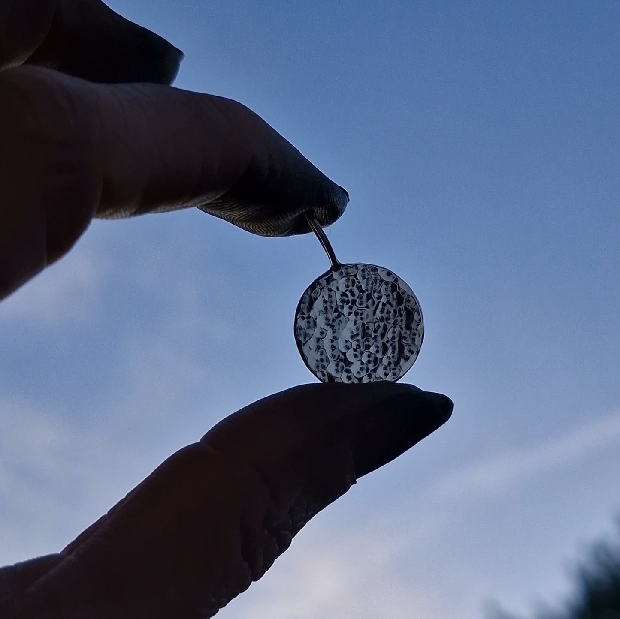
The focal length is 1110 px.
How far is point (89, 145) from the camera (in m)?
0.115
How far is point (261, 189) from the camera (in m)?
0.138
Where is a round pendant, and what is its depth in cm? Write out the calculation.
Position in the image: (358, 322)
Opposite edges: (309, 219), (401, 377)
Size in the image = √((401 − 309)² + (377 − 219)²) = 183 px
Physical size ≈ 2.5 cm
Depth = focal length × physical size ÷ size in the image = 1110 × 2.5 ÷ 183 = 15.2 cm
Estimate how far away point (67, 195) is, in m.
0.113
